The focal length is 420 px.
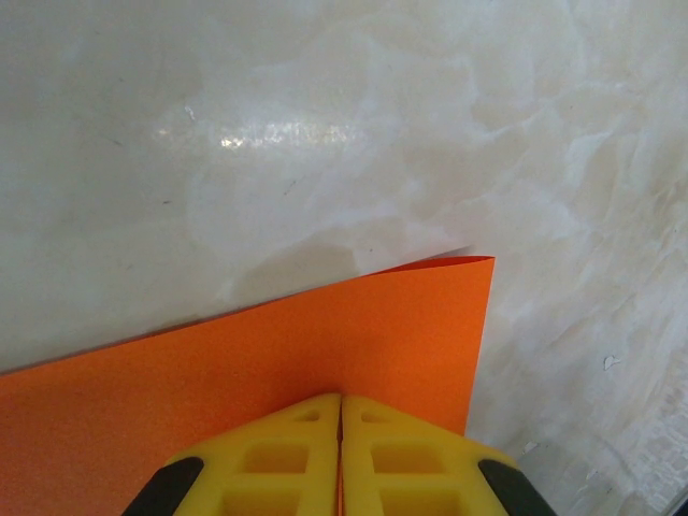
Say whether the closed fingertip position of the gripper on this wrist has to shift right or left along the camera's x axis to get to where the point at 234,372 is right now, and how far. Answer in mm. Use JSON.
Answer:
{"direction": "left", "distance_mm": 19}

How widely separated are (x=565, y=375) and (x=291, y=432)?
0.12 metres

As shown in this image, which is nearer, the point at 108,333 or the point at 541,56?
the point at 108,333

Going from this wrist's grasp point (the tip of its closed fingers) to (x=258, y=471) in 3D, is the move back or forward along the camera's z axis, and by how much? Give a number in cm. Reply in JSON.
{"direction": "back", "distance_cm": 2.2}

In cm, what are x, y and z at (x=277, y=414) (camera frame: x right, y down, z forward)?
(-1.1, 2.9, 8.0)

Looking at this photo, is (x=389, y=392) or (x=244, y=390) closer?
(x=244, y=390)

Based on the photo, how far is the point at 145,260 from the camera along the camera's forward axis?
62 mm

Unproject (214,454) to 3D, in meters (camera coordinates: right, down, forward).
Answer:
(-0.019, 0.030, 0.066)

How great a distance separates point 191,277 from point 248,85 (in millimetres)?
31

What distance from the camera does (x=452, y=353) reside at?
10.4 cm

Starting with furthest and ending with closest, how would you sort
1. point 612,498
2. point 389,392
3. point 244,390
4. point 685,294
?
point 612,498
point 685,294
point 389,392
point 244,390

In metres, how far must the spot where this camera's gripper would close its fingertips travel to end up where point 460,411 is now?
0.04

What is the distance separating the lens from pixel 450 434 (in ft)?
0.24

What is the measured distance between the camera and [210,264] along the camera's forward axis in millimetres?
67

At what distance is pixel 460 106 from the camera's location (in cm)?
8.6

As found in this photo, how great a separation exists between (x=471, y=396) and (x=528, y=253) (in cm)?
4.4

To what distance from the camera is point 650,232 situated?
156 millimetres

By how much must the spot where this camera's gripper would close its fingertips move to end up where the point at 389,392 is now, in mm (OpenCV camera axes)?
(11, -4, 5)

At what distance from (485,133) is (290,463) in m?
0.08

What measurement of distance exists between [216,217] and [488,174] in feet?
0.21

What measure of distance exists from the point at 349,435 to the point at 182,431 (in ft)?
0.10

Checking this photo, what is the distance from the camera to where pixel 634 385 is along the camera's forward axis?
201 millimetres

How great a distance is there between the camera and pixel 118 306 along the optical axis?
2.43 inches

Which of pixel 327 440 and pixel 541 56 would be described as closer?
pixel 327 440

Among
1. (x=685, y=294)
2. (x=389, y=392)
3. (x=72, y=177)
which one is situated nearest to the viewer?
(x=72, y=177)

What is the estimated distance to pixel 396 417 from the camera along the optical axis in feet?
0.26

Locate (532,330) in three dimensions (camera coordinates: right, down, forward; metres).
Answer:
(0.061, 0.021, 0.131)
